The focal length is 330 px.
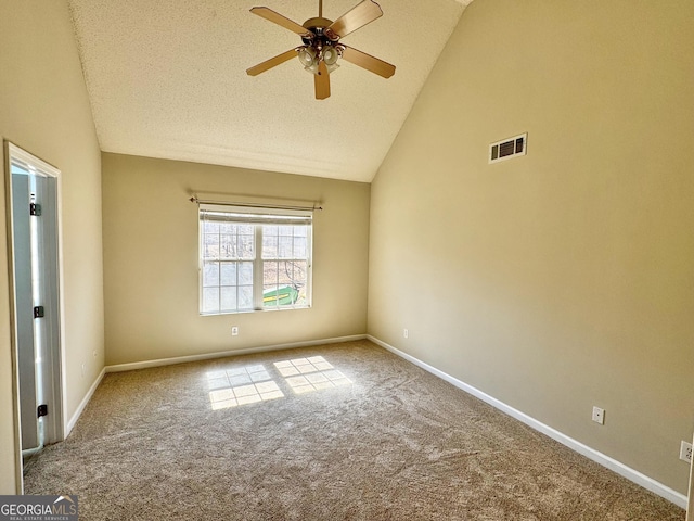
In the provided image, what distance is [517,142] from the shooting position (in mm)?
2896

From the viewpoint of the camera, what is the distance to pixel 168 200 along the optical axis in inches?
158

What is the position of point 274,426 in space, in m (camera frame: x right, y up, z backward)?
(-0.60, -1.39, -2.80)

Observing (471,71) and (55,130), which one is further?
(471,71)

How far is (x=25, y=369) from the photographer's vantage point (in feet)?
7.60

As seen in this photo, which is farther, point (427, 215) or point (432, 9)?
point (427, 215)

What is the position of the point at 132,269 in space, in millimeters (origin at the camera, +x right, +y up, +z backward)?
(-2494, -107, -3889)

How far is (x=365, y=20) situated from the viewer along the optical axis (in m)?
1.87

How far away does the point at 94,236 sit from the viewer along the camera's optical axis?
3.42 m

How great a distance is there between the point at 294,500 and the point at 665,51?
3.47 m

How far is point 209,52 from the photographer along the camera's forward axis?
118 inches

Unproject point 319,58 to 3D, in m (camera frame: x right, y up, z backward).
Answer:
(-0.18, 1.32, -2.18)

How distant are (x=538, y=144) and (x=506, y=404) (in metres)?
2.29

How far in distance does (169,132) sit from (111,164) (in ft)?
2.53

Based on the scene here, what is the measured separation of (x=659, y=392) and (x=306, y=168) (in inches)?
164

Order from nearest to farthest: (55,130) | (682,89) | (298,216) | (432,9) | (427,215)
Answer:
1. (682,89)
2. (55,130)
3. (432,9)
4. (427,215)
5. (298,216)

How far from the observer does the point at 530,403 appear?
2.85 m

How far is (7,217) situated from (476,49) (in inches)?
150

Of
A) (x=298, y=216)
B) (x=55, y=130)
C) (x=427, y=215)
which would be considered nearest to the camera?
(x=55, y=130)

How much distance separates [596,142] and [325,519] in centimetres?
297

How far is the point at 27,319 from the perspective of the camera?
7.46 ft

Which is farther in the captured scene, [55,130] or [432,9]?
[432,9]

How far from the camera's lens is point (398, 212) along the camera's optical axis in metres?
4.54
